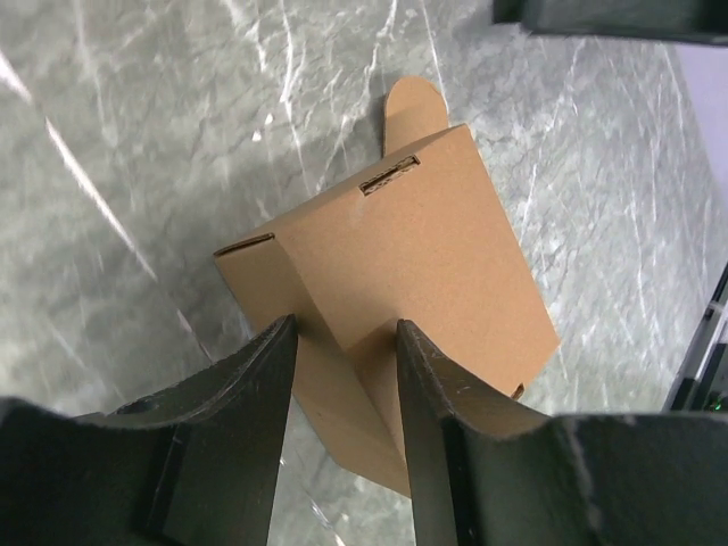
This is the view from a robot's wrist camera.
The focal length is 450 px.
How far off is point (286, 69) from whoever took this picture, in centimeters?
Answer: 20.5 centimeters
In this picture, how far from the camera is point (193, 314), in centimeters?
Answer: 17.3 centimeters
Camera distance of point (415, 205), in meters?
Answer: 0.159 meters
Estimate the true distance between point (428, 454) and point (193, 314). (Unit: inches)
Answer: 4.9 inches
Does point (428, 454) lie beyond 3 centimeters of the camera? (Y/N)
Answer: Y
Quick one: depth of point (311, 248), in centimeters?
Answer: 13.5 centimeters
